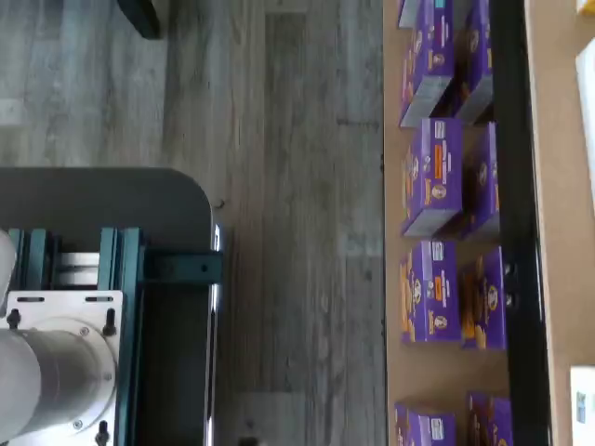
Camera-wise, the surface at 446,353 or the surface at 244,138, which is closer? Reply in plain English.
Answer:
Should be the surface at 446,353.
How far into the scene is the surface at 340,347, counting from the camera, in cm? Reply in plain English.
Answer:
I'd estimate 101.0 cm.
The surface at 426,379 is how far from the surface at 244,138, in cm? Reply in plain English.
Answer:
About 55.9 cm, straight-line.
